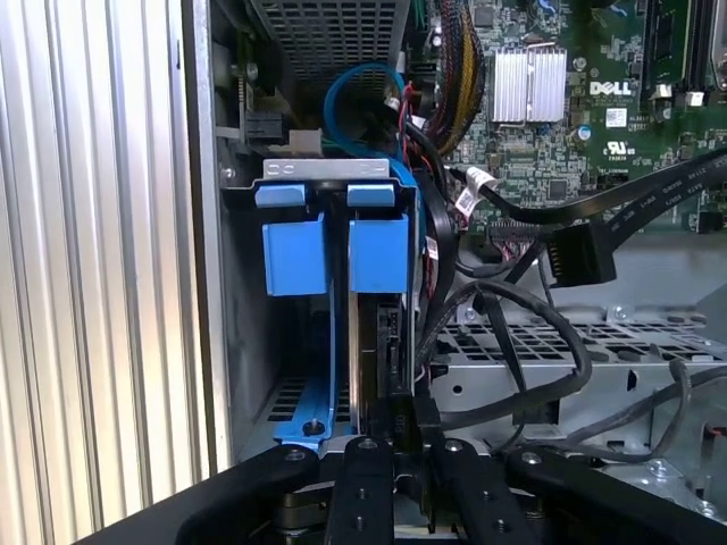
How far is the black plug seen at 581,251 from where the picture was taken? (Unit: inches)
4.0 inches
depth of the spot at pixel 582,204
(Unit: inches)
6.6 inches
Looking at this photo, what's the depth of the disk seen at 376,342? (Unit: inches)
6.7 inches
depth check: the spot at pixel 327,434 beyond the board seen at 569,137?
no
